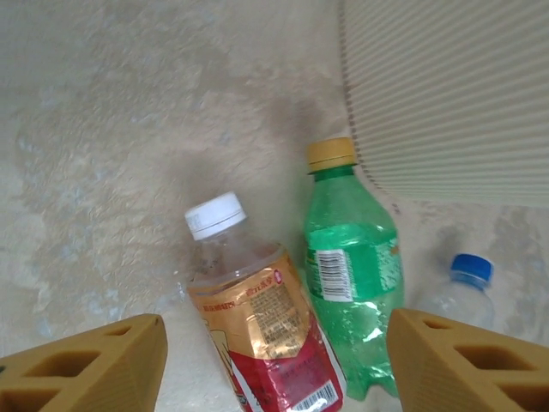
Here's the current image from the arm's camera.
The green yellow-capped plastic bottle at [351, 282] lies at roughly one hundred eighty-eight millimetres from the camera.
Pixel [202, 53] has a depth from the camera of two hundred nine millimetres.
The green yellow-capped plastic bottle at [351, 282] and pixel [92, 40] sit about one hundred ninety-seven millimetres from each other.
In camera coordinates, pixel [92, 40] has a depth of one hundred eighty-two millimetres.
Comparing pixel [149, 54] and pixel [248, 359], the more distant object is pixel [149, 54].
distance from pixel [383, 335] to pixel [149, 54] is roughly two hundred fifteen millimetres
